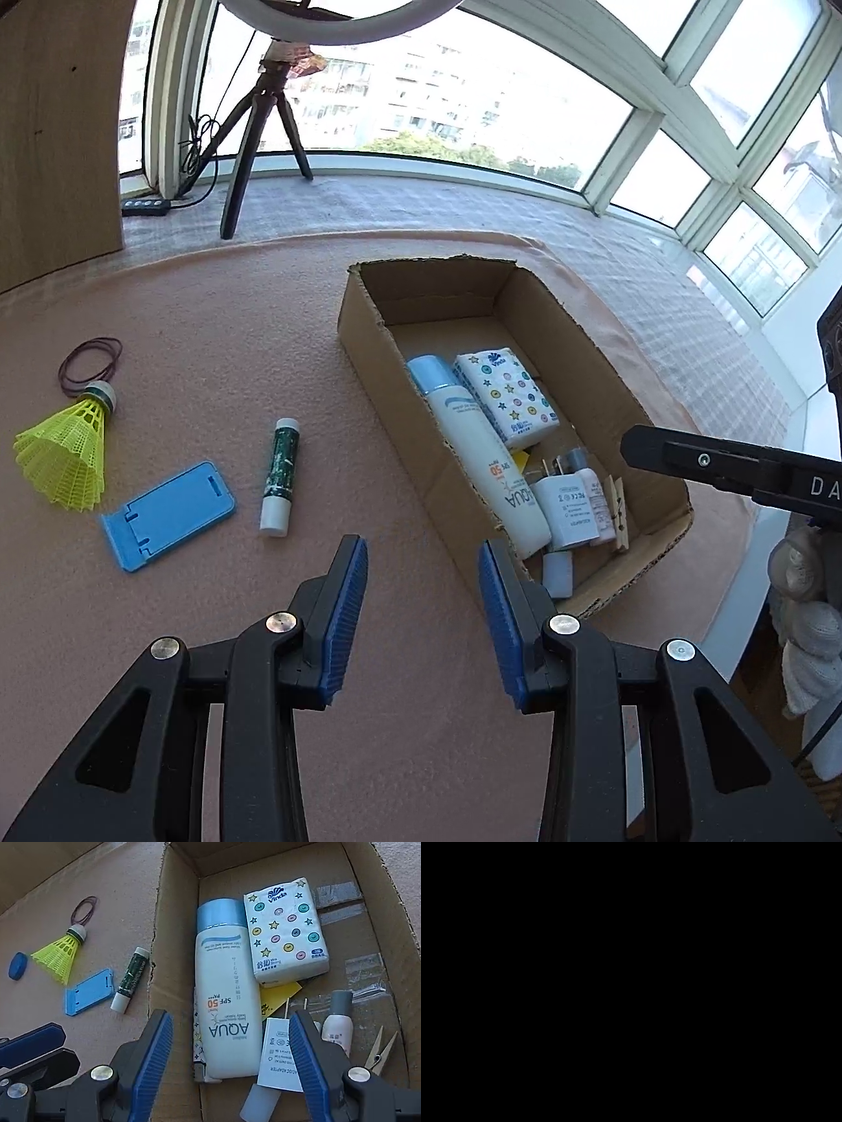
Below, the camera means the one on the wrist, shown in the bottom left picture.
the depth at the blue cap at pixel (16, 967)? -> Maybe 39.5 cm.
The clothespin at pixel (379, 1056) from the white AQUA sunscreen bottle at pixel (224, 991), distance? -> Just about 11.1 cm.
Quick check: the tissue pack at pixel (286, 928) wider than 8 cm? -> No.
